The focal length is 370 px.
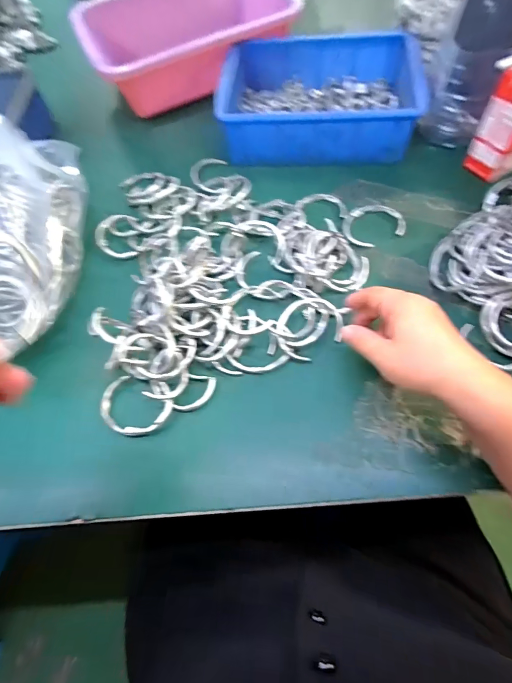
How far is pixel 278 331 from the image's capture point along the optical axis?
35.7 cm

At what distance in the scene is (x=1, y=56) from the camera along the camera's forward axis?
0.632m

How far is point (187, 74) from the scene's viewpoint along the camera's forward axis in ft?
1.744

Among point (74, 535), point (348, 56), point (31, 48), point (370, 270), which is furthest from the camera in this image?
point (74, 535)

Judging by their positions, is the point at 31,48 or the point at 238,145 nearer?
the point at 238,145

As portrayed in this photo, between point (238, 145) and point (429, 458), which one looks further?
point (238, 145)

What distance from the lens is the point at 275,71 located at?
0.525 m

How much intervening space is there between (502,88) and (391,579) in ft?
1.596

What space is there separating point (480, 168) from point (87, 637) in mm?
1196

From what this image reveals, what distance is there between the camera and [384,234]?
1.366 feet

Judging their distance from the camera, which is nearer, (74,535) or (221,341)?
(221,341)

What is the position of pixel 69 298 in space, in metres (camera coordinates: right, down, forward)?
(-0.206, -0.048, 0.410)

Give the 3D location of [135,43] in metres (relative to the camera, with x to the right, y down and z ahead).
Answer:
(-0.204, -0.505, 0.628)

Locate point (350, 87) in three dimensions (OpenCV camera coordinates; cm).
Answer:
(13.0, -34.9, 51.1)

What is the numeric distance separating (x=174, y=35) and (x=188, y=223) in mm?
421

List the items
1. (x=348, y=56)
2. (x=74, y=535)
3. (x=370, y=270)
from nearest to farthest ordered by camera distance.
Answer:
(x=370, y=270)
(x=348, y=56)
(x=74, y=535)

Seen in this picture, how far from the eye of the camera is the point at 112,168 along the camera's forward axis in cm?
51.7

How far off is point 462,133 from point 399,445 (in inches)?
16.81

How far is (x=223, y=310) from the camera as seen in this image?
0.367 m

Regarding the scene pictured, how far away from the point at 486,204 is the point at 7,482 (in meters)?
0.561

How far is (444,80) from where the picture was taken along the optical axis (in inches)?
16.91

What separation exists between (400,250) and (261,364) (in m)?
0.202

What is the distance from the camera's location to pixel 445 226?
418 mm
